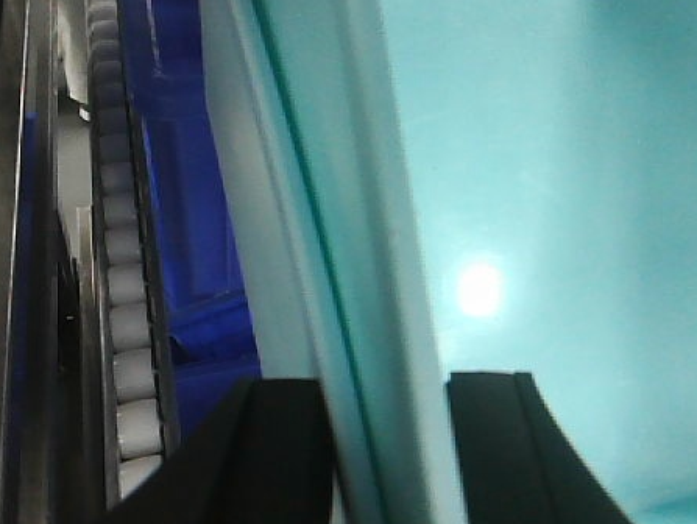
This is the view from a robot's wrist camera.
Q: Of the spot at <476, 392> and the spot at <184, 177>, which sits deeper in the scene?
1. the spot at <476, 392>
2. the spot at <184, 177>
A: 2
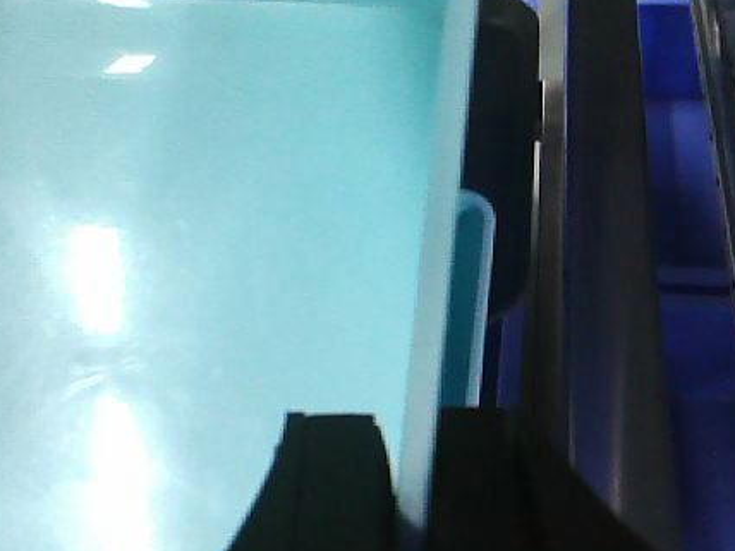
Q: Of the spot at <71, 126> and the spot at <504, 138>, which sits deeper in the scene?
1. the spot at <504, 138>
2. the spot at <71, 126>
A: 1
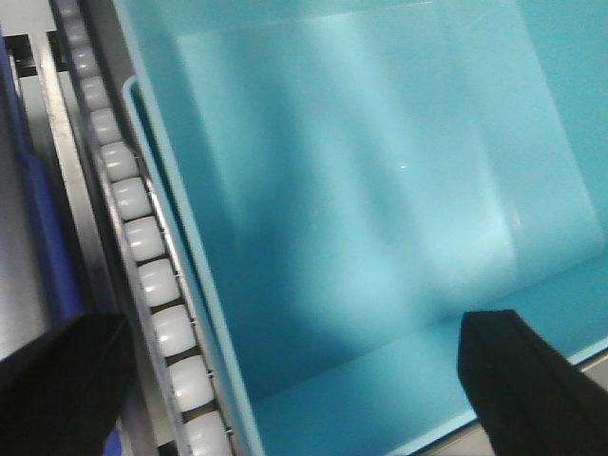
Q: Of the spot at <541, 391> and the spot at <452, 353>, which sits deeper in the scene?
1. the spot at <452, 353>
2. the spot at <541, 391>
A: 1
